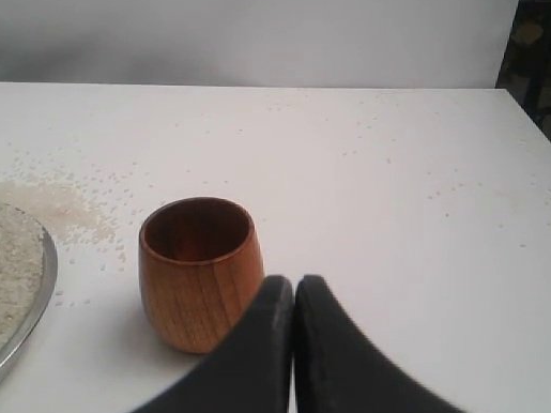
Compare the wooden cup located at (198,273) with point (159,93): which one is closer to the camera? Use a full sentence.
Of the wooden cup located at (198,273) and point (159,93), the shallower in depth is the wooden cup located at (198,273).
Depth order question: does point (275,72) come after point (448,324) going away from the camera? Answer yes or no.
yes
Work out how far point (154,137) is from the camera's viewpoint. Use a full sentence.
Point (154,137) lies at roughly 56.5 centimetres from the camera.
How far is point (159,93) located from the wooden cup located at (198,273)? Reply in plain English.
Straight-line distance, point (159,93) to the wooden cup located at (198,273): 42.8 centimetres.
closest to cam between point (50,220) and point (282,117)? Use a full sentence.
Of point (50,220) and point (282,117), the shallower in depth is point (50,220).
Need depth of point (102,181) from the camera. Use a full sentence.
In this image, the depth of point (102,181) is roughly 49.2 centimetres.
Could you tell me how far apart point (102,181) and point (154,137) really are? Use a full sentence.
A string stretched from point (102,181) to point (154,137) would measure 9.4 centimetres.
